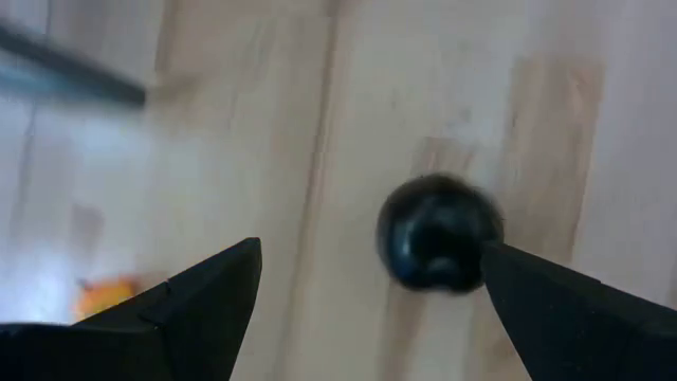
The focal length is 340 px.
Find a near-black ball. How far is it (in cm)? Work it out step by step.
Location: (440, 221)
Endpoints: (412, 288), (462, 181)
Span in the image = sqrt((462 - 412)^2 + (288 - 181)^2) = 118 px
True span: about 5.4 cm
Depth = focal length * true span / span in the image = 340 * 5.4 / 118 = 15.6 cm
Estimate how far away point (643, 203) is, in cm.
16.6
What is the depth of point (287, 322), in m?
0.201
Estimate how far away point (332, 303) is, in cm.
19.6
